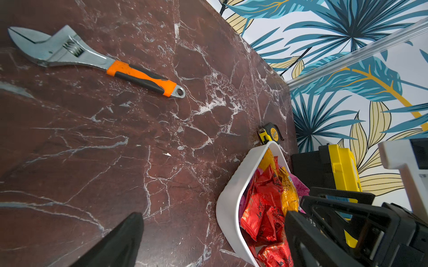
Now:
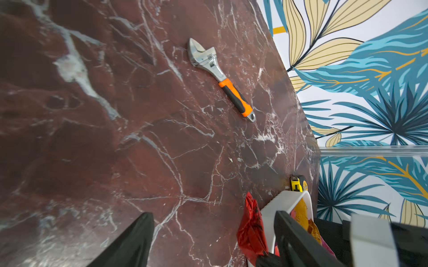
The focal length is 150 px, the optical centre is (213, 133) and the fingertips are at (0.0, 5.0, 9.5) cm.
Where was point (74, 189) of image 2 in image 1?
out of view
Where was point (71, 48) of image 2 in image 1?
out of view
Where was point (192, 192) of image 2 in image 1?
[119, 220]
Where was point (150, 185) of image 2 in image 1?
[41, 251]
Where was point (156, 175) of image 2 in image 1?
[46, 235]
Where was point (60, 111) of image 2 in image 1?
out of view
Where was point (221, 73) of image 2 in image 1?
[103, 57]
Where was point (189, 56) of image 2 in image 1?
[26, 56]
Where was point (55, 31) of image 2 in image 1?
out of view
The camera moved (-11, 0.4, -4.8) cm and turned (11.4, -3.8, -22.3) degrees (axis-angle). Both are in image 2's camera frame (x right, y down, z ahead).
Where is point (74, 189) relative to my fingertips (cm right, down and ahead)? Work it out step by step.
Same point in image 1: out of view, so can't triangulate
Depth by eye: about 13.8 cm
Right of the camera: about -12.8 cm
Down from the camera: about 4.9 cm
From the fingertips = (right, down, depth) - fingertips = (-12.8, 4.9, 13.8) - (0.0, 5.0, 9.5) = (-12.8, -0.1, 4.3) cm
Between the fingers? no
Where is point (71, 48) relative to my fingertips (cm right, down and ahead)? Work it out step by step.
Same point in image 1: out of view, so can't triangulate
Depth by eye: about 14.3 cm
Right of the camera: about -13.6 cm
Down from the camera: about -7.6 cm
From the fingertips = (right, down, depth) - fingertips = (-13.6, -7.6, 14.3) - (0.0, 5.0, 9.5) = (-13.6, -12.6, 4.8) cm
Between the fingers? no
